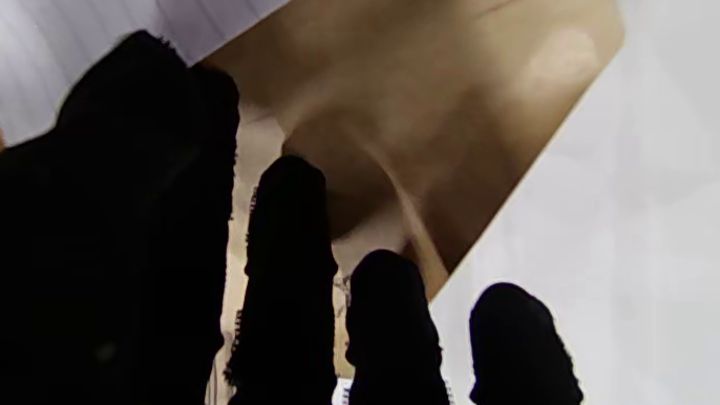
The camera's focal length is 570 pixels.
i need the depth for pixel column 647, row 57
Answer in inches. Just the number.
16.9
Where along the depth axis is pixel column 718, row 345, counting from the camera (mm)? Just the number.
467
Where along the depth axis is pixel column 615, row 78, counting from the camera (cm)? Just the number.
44.2
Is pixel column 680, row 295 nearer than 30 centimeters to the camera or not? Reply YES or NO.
NO.
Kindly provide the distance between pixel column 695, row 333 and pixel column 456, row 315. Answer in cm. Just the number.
18.2
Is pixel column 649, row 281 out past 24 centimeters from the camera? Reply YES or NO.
YES.
